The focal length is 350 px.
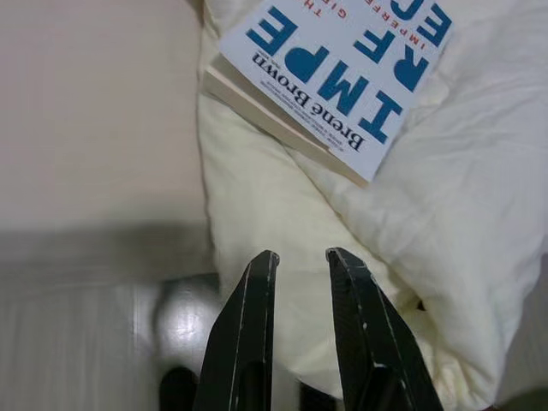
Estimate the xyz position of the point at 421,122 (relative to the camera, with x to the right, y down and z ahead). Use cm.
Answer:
(10.3, -5.8, 24.6)

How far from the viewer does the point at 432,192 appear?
0.217m

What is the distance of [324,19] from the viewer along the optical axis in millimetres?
238

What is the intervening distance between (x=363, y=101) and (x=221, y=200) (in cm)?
11.7

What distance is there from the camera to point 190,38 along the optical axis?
0.265m

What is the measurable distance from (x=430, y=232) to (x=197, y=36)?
220 millimetres

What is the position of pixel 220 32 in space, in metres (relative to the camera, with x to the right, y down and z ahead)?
(-0.043, -0.133, 0.268)

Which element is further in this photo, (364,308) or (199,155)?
(199,155)

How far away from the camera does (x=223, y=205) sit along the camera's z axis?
0.793ft

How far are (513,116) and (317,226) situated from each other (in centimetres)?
15.8

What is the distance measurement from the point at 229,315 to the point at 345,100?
18.7 centimetres

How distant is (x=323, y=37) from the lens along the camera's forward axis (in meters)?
0.235

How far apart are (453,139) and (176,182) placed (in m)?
0.191

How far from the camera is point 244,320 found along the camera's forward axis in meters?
0.076

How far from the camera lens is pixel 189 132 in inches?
9.85

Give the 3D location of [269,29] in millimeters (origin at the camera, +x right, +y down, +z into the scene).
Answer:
(-4, -115, 227)

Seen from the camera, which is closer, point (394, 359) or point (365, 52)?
point (394, 359)

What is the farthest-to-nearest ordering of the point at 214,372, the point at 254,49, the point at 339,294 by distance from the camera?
the point at 254,49
the point at 339,294
the point at 214,372

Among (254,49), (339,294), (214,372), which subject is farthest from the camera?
(254,49)

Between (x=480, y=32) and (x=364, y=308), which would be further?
(x=480, y=32)

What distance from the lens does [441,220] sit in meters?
0.210

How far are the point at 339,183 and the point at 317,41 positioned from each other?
97 mm

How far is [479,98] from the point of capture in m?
0.250
